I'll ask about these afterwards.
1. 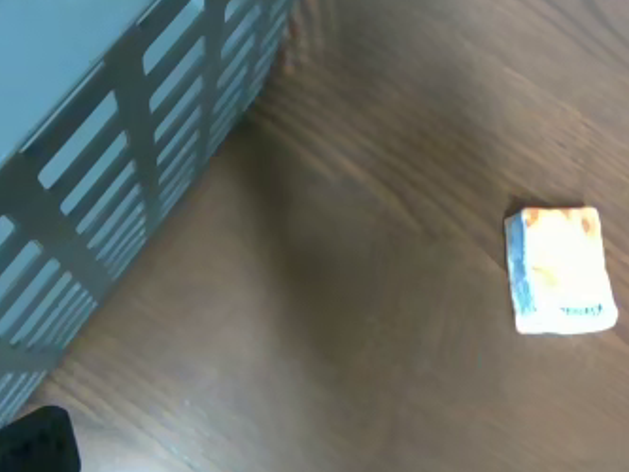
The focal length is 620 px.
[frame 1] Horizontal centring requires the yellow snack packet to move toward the left.
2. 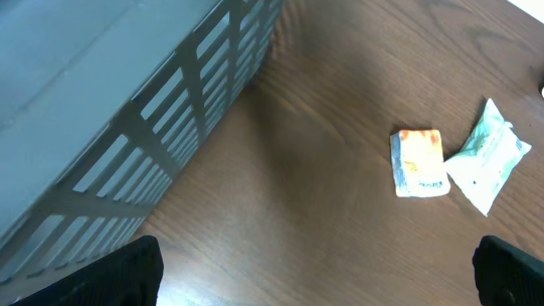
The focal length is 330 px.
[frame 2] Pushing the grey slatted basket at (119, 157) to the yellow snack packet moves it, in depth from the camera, farther
